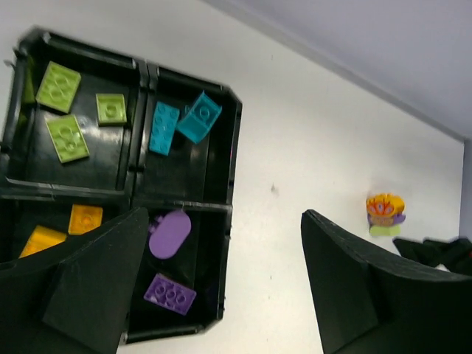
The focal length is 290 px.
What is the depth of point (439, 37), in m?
0.472
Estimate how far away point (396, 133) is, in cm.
65.3
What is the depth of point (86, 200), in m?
0.282
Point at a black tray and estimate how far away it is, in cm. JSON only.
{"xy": [32, 169], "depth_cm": 32.3}
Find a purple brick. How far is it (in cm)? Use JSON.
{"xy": [164, 293], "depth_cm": 36.6}
